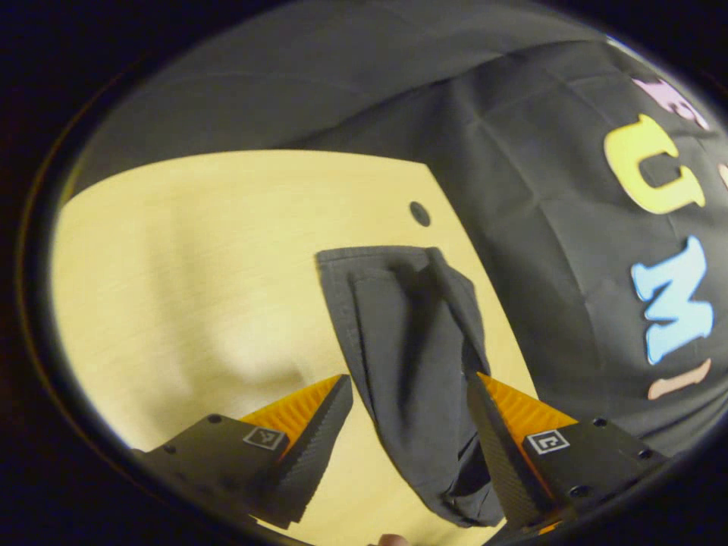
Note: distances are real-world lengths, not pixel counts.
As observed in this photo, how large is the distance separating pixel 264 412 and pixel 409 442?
0.25m

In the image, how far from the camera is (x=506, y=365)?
1.502ft

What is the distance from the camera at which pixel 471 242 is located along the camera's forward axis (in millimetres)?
711

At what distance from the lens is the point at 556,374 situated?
0.56m

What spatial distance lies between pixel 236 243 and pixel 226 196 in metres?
0.08

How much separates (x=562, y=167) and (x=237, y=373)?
2.876 feet

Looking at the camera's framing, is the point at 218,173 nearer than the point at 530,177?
Yes

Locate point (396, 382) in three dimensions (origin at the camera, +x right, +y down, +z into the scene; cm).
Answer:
(3.6, 15.9, 28.0)

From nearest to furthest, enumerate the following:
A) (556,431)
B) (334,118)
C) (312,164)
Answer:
(556,431) < (312,164) < (334,118)

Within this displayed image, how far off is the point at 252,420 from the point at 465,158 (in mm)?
877

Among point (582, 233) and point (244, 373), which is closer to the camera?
point (244, 373)

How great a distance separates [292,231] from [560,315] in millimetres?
740

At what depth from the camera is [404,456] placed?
8.98 inches

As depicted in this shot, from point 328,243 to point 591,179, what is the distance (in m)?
0.73

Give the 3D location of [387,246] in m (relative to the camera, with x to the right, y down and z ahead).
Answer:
(0.036, -0.047, 0.372)

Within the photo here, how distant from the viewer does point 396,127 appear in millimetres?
842

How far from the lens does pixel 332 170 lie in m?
0.40

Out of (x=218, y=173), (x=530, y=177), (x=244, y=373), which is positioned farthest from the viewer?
(x=530, y=177)

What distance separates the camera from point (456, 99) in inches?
25.26

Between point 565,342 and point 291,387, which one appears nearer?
point 291,387

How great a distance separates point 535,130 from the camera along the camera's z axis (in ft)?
1.62

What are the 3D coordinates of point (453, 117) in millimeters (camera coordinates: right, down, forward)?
(292, -656, 672)

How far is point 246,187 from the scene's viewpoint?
0.941ft
